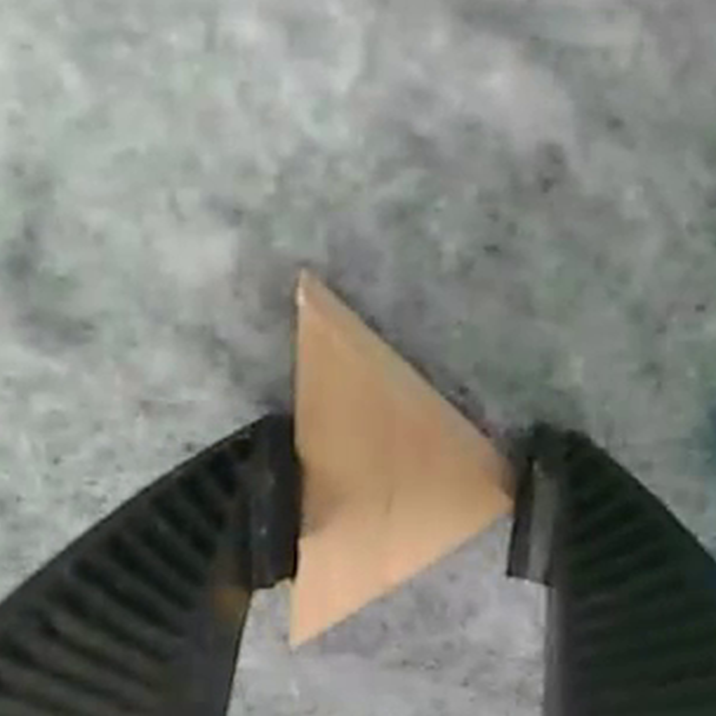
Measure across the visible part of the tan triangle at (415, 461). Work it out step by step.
Actual span ≈ 2.2 cm
Opposite edges: (301, 459), (505, 463)
Span in pixels = √((505 - 301)² + (463 - 459)²) = 204 px
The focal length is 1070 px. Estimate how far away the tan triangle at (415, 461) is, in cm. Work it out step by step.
Distance = focal length × actual span / span in pixels = 1070 × 2.2 / 204 = 11.5 cm
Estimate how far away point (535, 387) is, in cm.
11.6
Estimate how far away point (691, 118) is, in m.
0.10
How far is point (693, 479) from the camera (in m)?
0.12
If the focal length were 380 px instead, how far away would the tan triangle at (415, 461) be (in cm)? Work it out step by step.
Distance = focal length × actual span / span in pixels = 380 × 2.2 / 204 = 4.1 cm
